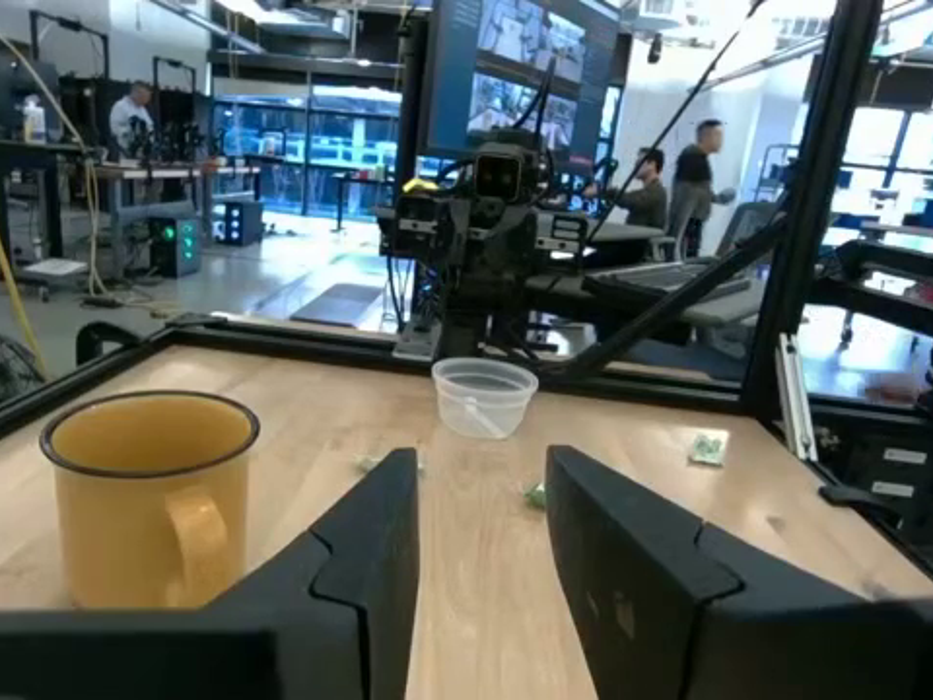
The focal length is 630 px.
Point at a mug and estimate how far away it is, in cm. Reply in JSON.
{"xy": [148, 448], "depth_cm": 39.7}
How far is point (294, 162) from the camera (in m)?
5.469
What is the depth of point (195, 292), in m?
4.526
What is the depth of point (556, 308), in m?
1.063
